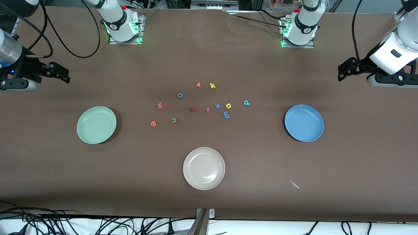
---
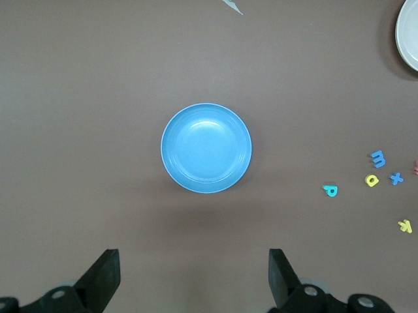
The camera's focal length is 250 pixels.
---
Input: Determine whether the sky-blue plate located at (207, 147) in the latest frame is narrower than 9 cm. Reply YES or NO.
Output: NO.
